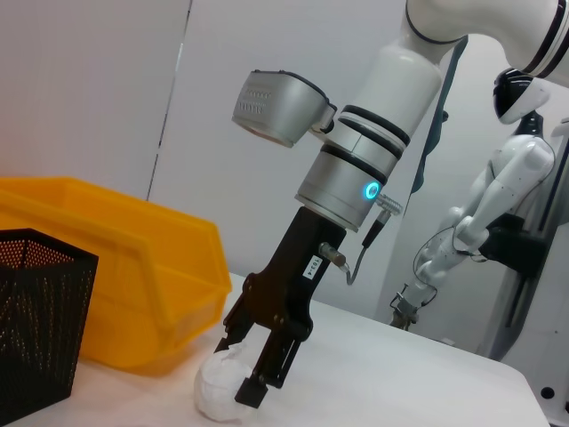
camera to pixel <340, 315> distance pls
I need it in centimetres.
about 76.8 cm
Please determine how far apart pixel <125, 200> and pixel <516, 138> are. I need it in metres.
about 1.682 m
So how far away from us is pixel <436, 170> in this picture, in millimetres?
about 2406 mm
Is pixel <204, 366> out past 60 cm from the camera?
nope
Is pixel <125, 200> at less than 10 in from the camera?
nope
